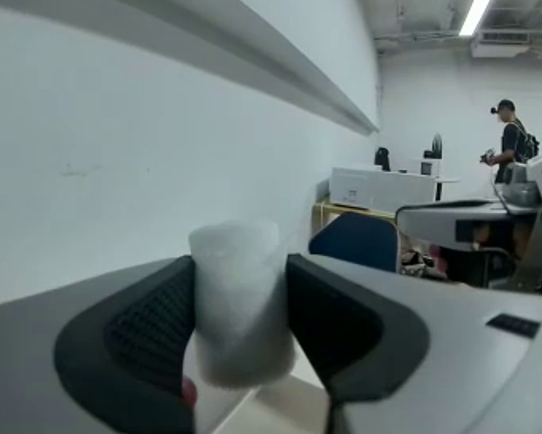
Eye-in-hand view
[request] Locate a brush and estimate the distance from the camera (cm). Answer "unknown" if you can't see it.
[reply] unknown
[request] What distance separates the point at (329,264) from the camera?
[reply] approx. 10 cm
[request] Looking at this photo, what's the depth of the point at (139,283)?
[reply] approx. 8 cm
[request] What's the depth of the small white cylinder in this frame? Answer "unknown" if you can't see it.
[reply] approx. 10 cm
